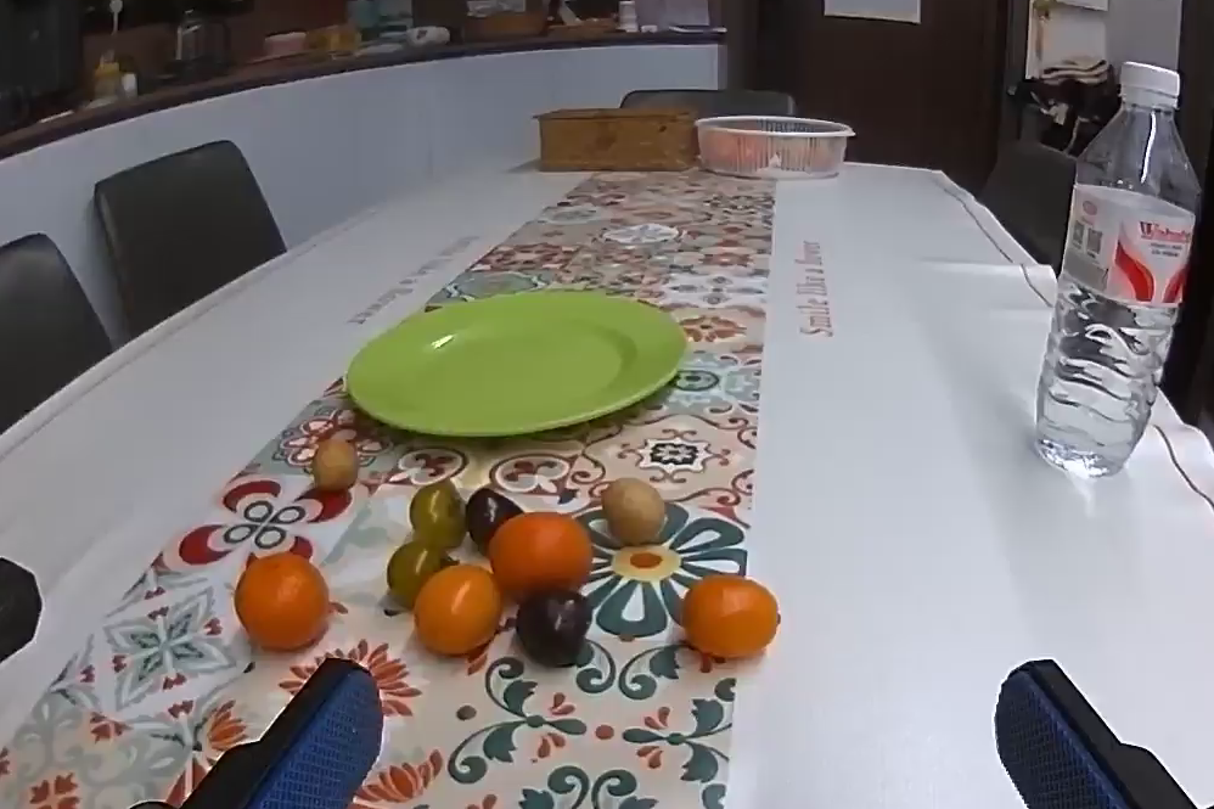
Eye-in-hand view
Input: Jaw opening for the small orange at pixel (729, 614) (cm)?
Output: roughly 3.5cm
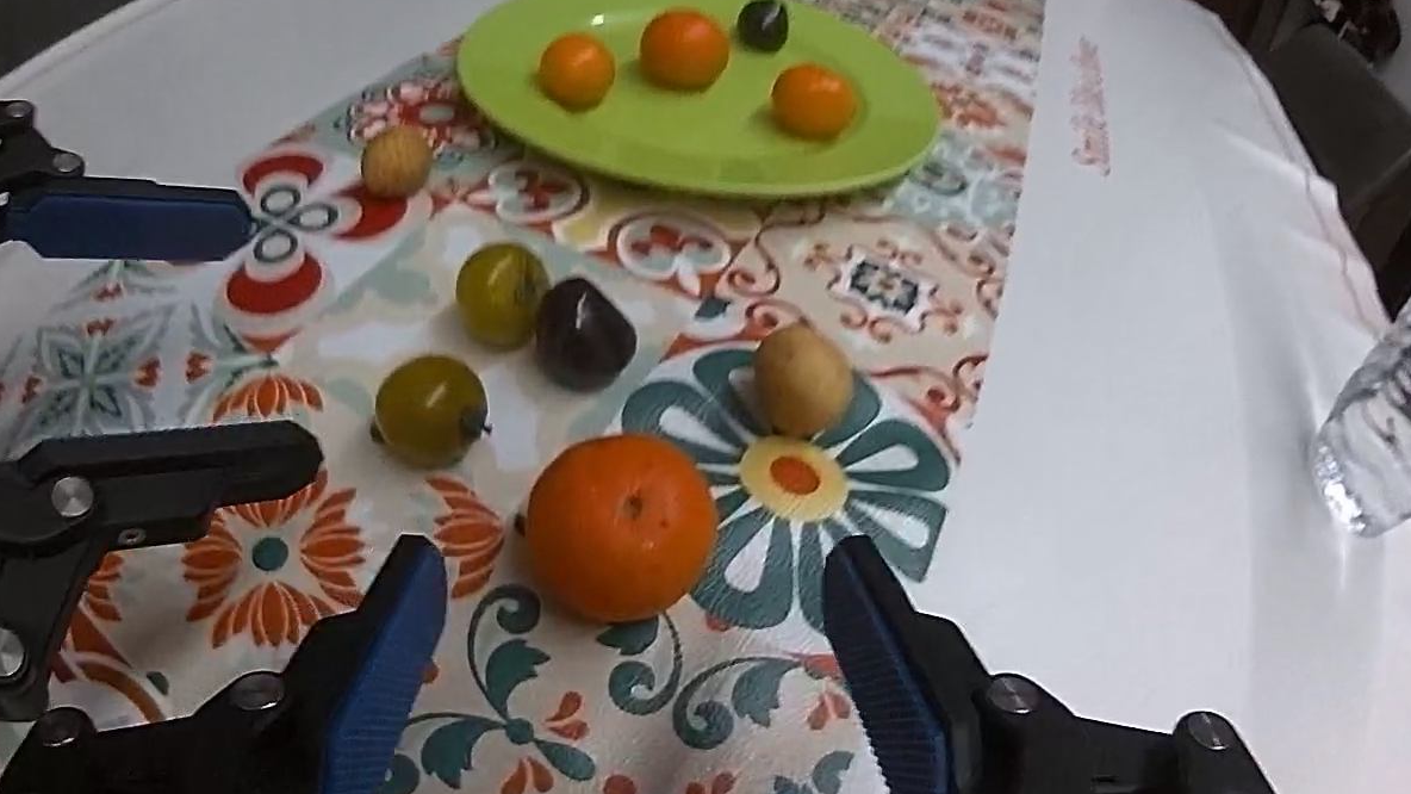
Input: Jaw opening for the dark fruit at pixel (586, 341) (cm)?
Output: roughly 2.8cm
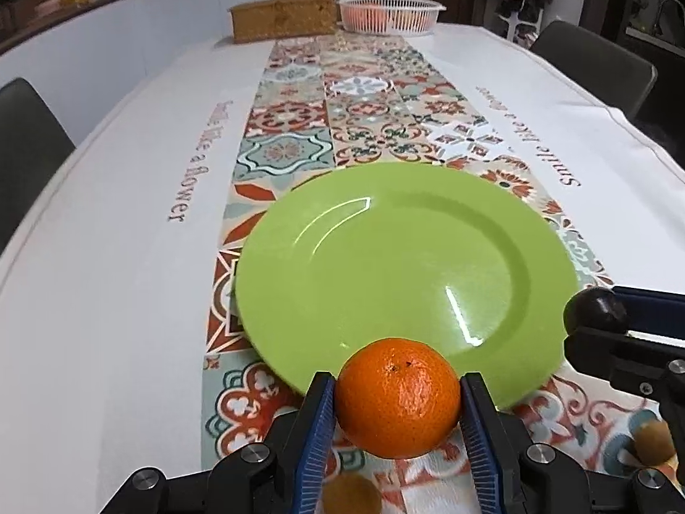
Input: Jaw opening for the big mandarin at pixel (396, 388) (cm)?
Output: roughly 3.7cm
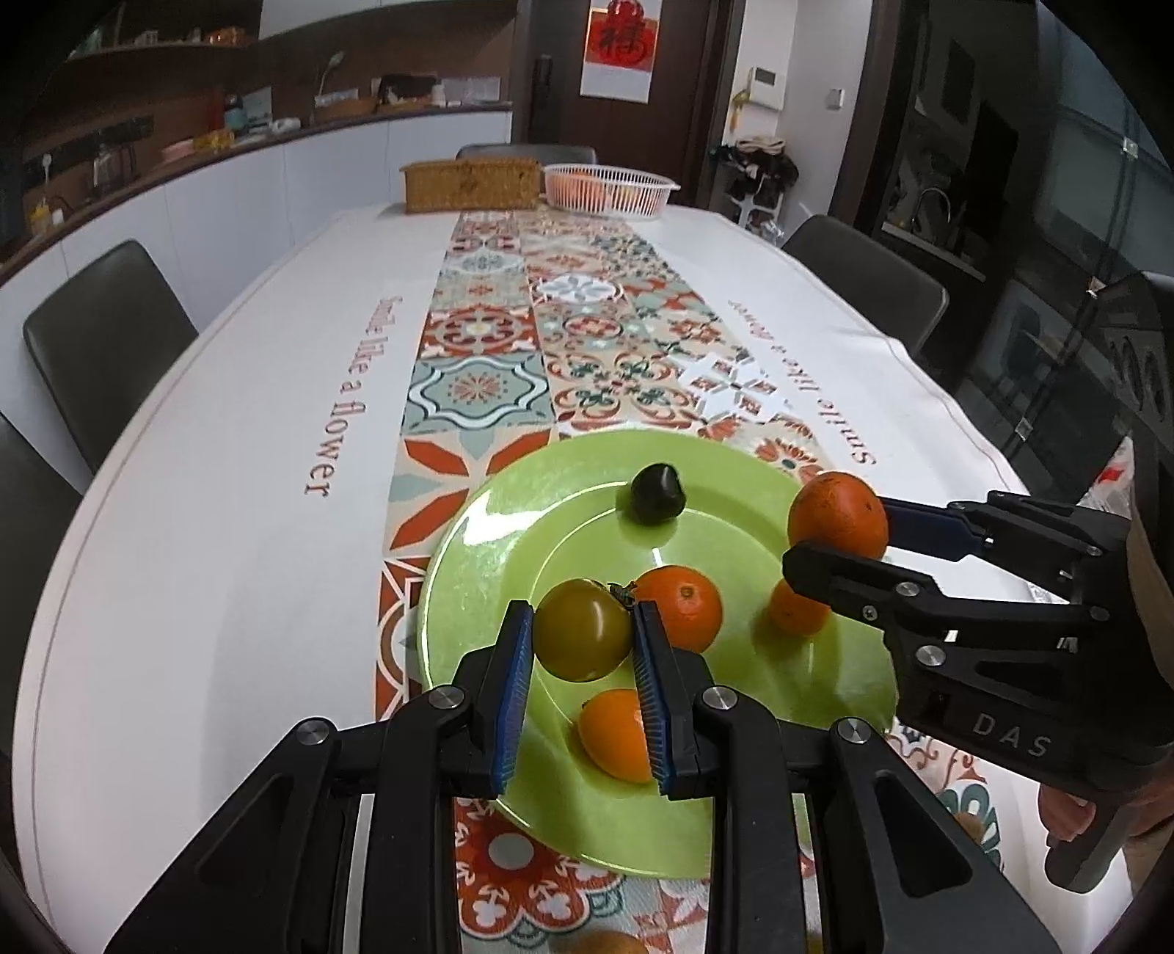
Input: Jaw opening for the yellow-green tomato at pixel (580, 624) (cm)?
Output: roughly 2.6cm
